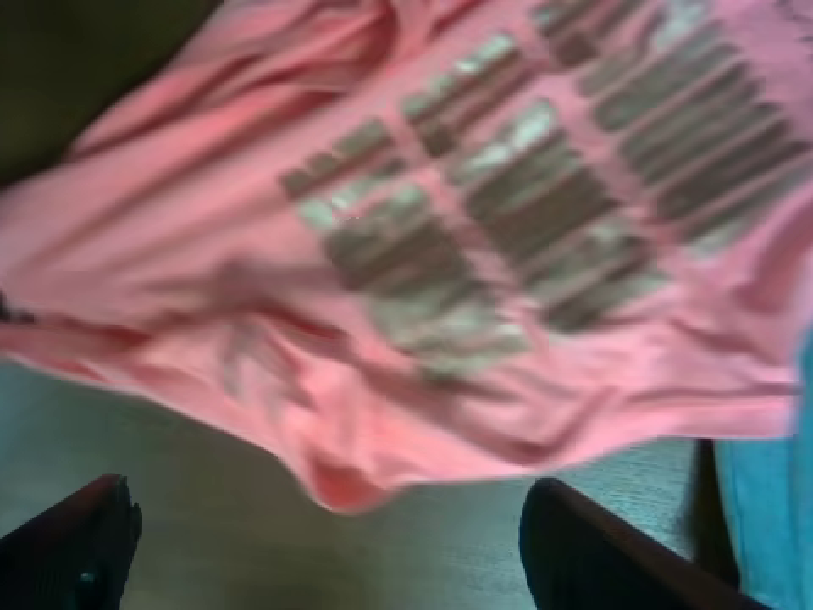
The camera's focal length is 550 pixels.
In which direction, right or left, would the light blue garment @ (796, 482) travel across the frame if it were brought toward the middle?
=> left
Which side should I shove the light blue garment @ (796, 482) from, right or left, so it slides out of the frame across the more distant side edge?
=> right
